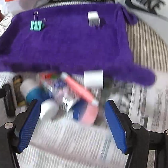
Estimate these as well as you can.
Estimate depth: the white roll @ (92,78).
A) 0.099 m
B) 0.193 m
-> B
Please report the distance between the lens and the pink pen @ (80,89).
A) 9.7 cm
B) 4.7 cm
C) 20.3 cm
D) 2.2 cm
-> C
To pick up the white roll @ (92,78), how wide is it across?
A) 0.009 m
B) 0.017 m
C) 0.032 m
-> C
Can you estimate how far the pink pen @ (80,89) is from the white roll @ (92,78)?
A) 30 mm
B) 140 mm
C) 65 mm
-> A
